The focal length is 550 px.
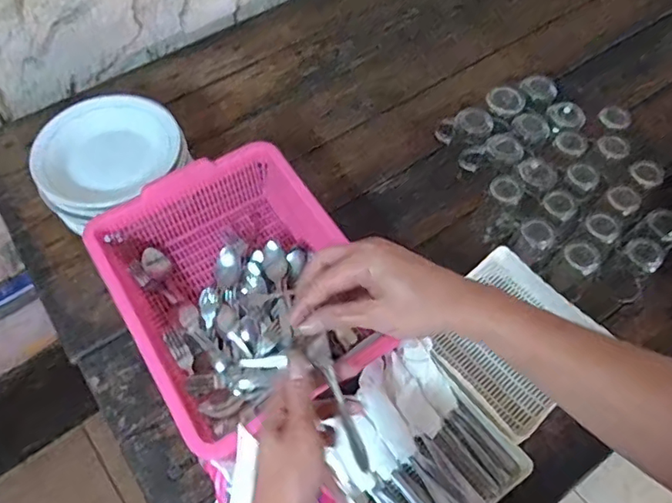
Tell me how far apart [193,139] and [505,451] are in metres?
0.754

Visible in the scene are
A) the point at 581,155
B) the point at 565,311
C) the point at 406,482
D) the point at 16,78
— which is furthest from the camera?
the point at 16,78

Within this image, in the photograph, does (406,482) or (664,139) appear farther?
(664,139)

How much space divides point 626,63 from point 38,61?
1176 mm

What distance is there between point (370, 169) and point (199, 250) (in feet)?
1.125

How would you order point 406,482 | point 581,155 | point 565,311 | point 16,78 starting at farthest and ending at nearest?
point 16,78 → point 581,155 → point 565,311 → point 406,482

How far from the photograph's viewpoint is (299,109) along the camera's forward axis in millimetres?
1060

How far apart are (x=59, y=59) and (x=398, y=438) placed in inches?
37.27

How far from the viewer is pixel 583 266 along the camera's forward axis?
0.809m

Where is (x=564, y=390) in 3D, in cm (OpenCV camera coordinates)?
(17.2, 10.5, 41.5)

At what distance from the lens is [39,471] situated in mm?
1359

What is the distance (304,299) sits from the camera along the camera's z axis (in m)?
0.452

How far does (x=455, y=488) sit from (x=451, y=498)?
0.014 m

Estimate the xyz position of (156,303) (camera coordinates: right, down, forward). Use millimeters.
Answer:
(-273, 79, 836)

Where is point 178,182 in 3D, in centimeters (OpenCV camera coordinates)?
(-23.7, -10.3, 83.1)

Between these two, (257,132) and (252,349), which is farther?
(257,132)

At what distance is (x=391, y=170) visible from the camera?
1010 millimetres

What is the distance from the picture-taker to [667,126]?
107.2cm

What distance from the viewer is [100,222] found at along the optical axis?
78.2cm

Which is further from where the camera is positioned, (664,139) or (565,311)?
(664,139)

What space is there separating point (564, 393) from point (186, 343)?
520 mm

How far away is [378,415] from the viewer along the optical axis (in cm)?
72.4

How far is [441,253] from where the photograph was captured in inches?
35.91
